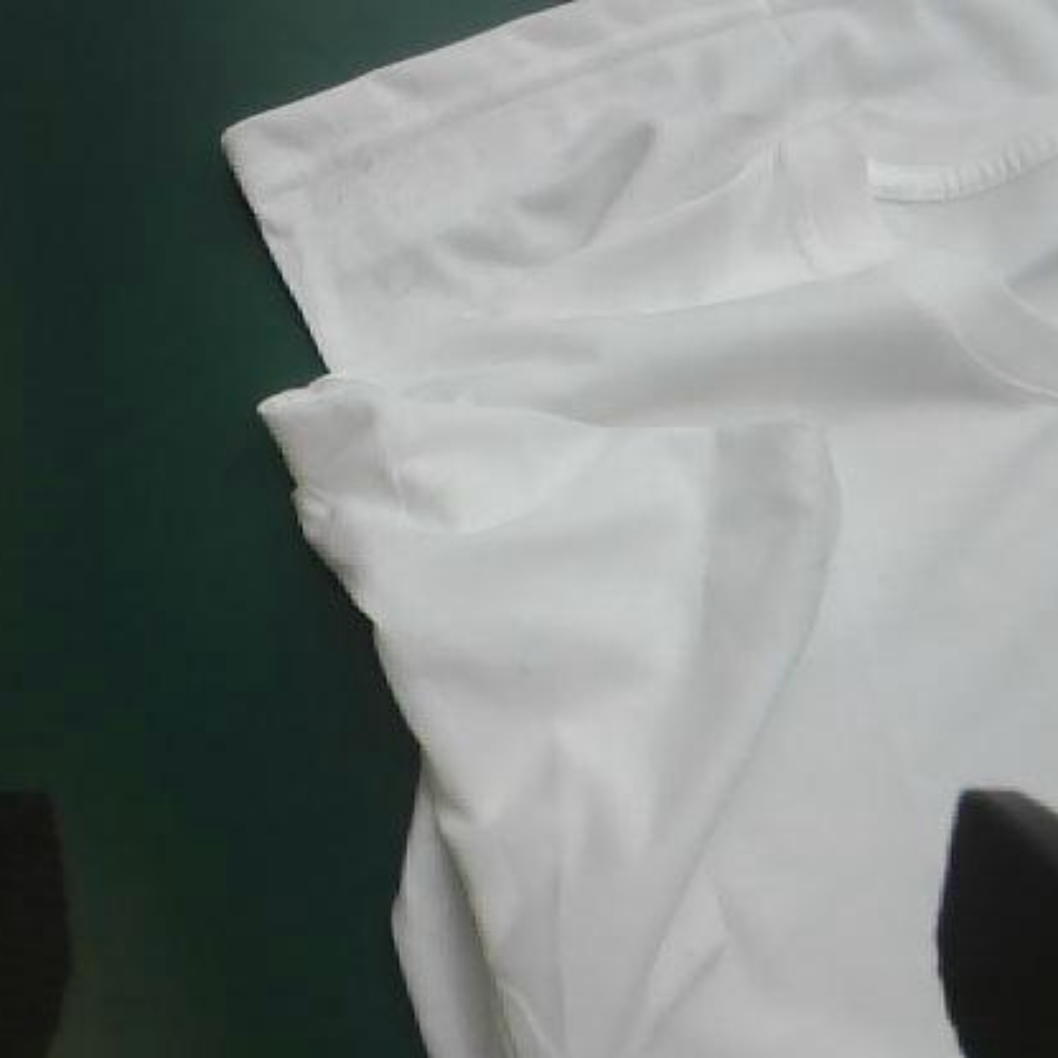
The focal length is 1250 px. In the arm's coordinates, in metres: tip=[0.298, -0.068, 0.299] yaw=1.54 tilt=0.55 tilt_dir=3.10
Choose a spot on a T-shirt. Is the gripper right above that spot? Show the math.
T-shirt: at (820, 481)
Going straight down, the gripper lands at: (504, 825)
Gap right in the picture: about 0.084 m
Gap up in the picture: about 0.086 m
Picture right, in the arm's axes = (cos(yaw), sin(yaw)) = (cos(1.54), sin(1.54)) = (0.031, 1.000)
Picture up, in the arm's axes = (-sin(yaw), cos(yaw)) = (-1.000, 0.031)
Move = gap right * picture right + gap up * picture up = 0.084 * (0.031, 1.000) + 0.086 * (-1.000, 0.031) = (-0.083, 0.087) m
Goal = tip + move = (0.298, -0.068) + (-0.083, 0.087) = (0.215, 0.019) m
Length of the move = sqrt((-0.083)^2 + 0.087^2) = 0.120 m
Lined up (within 0.02 m)? 0.120 >= 0.02, so no
